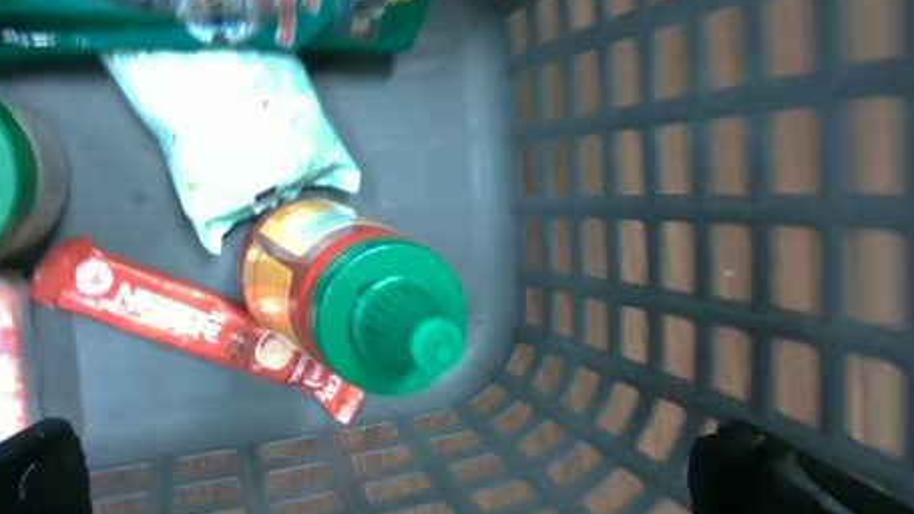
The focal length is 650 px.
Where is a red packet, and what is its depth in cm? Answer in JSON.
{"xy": [91, 284], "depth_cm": 27.6}
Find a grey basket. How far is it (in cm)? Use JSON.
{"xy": [770, 13], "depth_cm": 18.8}
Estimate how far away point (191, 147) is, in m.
0.265
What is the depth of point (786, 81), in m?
0.186
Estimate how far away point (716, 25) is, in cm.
20.6
